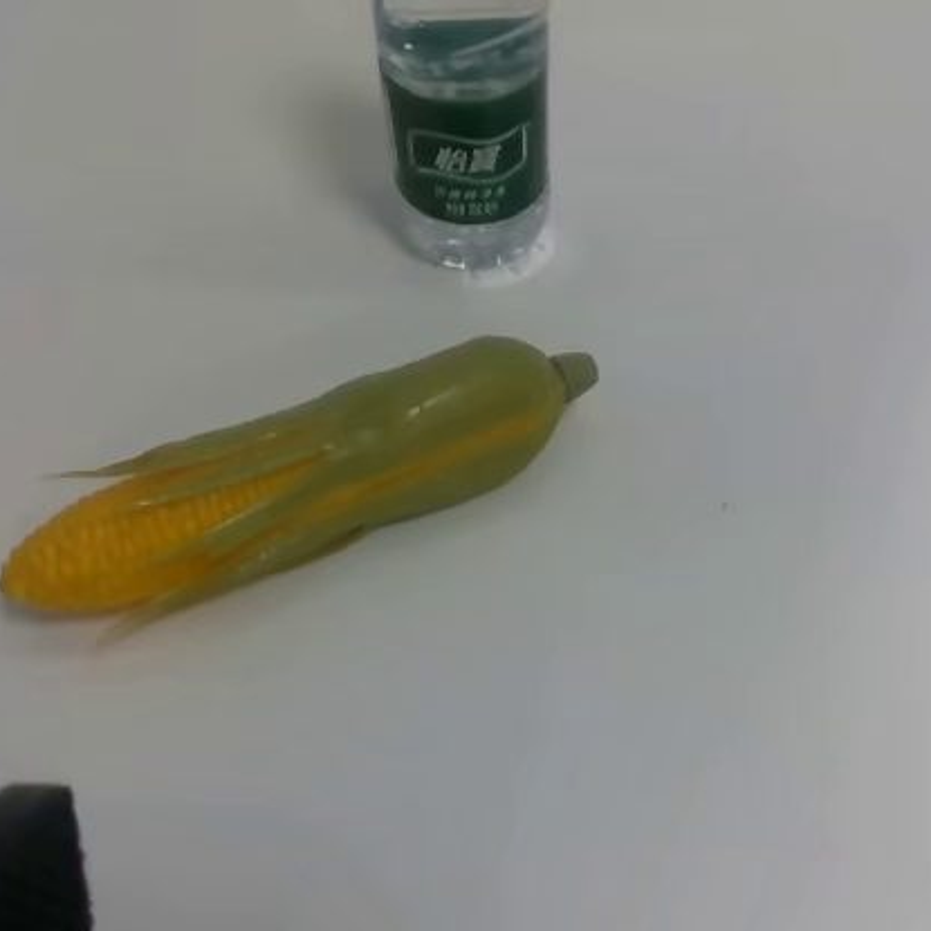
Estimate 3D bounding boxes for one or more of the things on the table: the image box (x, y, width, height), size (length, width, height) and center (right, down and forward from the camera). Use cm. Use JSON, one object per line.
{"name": "yellow corn cob", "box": [0, 464, 310, 151], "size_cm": [8.9, 2.9, 3.8], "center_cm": [-9.3, 2.9, 43.3]}

